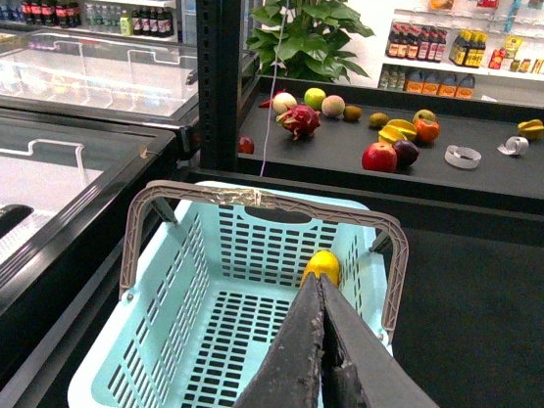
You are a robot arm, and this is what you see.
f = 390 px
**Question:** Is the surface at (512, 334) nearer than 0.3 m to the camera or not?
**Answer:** no

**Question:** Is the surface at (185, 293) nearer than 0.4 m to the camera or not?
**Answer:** no

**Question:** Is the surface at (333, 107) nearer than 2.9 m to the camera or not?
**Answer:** yes

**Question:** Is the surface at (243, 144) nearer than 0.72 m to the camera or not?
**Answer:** no

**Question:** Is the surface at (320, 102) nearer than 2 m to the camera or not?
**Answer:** yes

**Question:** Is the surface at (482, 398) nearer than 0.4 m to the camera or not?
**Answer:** no

